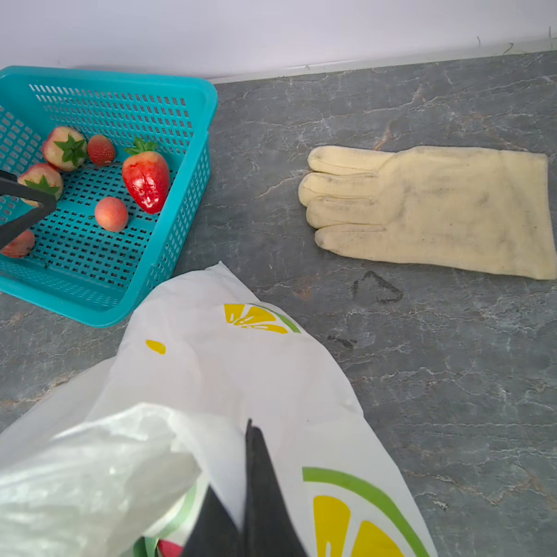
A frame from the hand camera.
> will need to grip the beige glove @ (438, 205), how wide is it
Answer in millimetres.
129 mm
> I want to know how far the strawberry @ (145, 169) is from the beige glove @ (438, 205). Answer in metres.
0.340 m
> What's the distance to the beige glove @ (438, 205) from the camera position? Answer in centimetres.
33.4 cm
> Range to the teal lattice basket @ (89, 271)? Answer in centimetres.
41.3 cm
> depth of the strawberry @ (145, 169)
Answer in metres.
0.391 m
